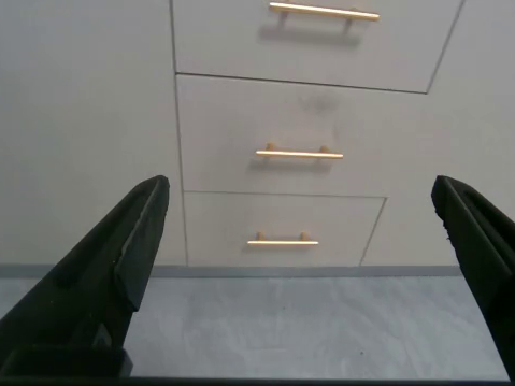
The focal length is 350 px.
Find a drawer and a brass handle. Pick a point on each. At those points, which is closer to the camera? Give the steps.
Drawer: at (246, 41), depth: about 51.8 cm
Brass handle: at (270, 152), depth: about 63.6 cm
Comparison: 51.8 < 63.6
Answer: drawer
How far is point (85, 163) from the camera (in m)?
0.623
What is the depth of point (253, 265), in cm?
88.1
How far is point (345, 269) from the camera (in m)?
0.936
